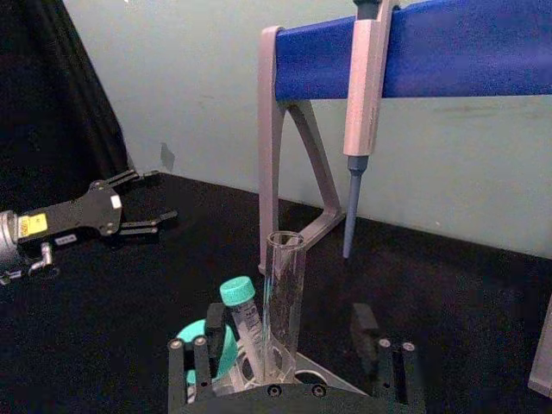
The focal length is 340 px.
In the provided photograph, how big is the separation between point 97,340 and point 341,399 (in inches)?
14.23

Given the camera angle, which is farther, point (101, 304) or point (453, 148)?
point (101, 304)

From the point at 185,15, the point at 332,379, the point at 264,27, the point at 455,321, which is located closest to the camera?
the point at 332,379

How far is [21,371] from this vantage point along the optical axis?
352 mm

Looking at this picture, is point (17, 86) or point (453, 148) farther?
point (17, 86)

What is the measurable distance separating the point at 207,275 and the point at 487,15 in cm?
38.9

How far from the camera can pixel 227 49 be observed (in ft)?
1.798

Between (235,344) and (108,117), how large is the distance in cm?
88.6

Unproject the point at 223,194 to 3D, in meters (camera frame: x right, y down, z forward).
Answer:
(-0.101, -0.026, 0.685)

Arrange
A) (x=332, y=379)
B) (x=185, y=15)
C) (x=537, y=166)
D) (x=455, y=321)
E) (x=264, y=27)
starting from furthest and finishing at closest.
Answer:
(x=185, y=15)
(x=264, y=27)
(x=537, y=166)
(x=455, y=321)
(x=332, y=379)

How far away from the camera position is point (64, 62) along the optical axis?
822mm

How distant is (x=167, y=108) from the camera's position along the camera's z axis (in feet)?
2.421

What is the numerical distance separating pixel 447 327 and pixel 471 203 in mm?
165

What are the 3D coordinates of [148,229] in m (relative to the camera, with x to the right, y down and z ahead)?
(-0.128, 0.023, 0.346)

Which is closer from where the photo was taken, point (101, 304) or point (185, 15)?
point (101, 304)

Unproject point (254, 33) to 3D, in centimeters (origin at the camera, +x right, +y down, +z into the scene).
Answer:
(-3.0, -25.7, 49.8)

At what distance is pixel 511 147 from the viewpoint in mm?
349

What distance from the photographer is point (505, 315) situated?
0.312 m

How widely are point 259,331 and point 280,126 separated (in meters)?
0.228

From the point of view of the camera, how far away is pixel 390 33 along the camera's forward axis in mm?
266

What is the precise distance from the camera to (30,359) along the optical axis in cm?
36.5

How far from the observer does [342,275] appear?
0.403 meters

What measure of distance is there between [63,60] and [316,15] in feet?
2.308
